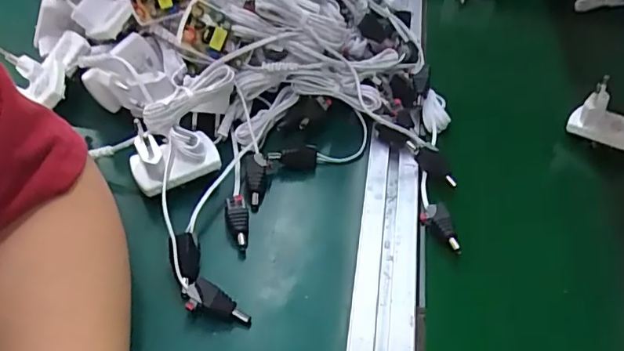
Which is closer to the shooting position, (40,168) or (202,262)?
(40,168)

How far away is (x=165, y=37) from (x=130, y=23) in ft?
0.11

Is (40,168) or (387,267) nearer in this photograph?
(40,168)

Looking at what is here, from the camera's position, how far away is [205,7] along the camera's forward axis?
40.5 cm

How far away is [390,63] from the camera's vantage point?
0.47m

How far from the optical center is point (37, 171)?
0.28 m

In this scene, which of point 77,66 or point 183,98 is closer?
point 183,98

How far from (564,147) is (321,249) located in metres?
0.26

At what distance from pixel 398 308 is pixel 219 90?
0.21 meters

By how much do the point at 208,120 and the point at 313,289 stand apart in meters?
0.17

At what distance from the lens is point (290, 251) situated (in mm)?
360

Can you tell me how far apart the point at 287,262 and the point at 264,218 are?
44 millimetres

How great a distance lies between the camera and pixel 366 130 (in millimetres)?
445

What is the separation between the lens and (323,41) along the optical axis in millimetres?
414

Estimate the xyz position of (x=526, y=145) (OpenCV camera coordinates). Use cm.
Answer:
(33.0, -4.6, 82.7)

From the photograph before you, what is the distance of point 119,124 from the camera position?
45.5 centimetres

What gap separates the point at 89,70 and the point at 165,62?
5.7 cm

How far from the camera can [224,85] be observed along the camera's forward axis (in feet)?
1.34

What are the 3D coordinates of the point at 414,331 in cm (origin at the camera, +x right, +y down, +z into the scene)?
(6.2, 9.4, 32.4)

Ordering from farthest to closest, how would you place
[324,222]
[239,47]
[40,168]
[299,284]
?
[239,47]
[324,222]
[299,284]
[40,168]

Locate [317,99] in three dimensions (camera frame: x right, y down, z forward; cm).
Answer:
(0.4, -6.3, 44.5)

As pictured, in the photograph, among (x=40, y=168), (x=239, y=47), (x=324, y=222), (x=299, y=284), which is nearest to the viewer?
(x=40, y=168)

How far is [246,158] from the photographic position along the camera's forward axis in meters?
0.40
